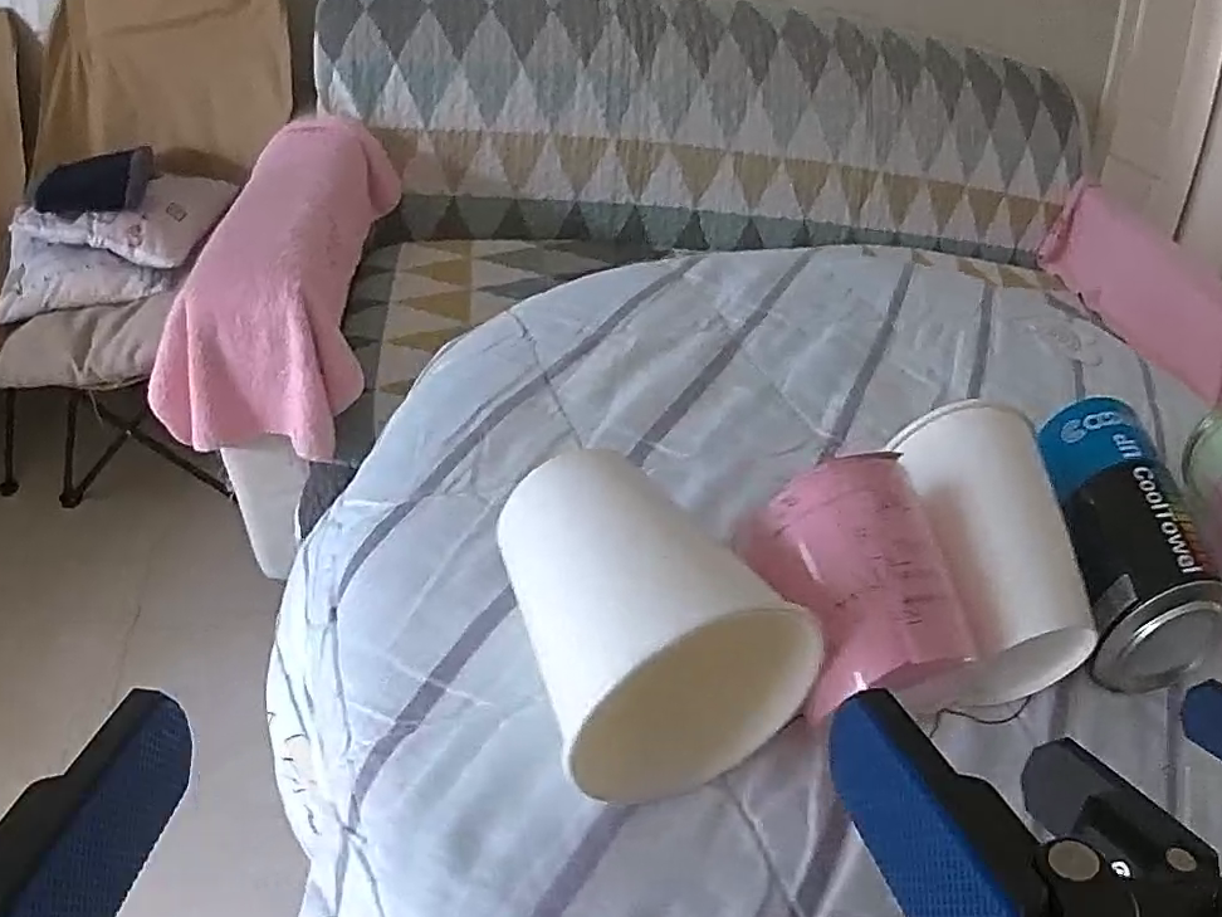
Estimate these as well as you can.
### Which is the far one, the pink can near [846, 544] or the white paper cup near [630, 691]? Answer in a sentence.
Of the pink can near [846, 544] and the white paper cup near [630, 691], the camera is farther from the pink can.

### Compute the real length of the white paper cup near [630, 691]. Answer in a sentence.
Based on the photo, the length of the white paper cup near [630, 691] is estimated at 9.7 centimeters.

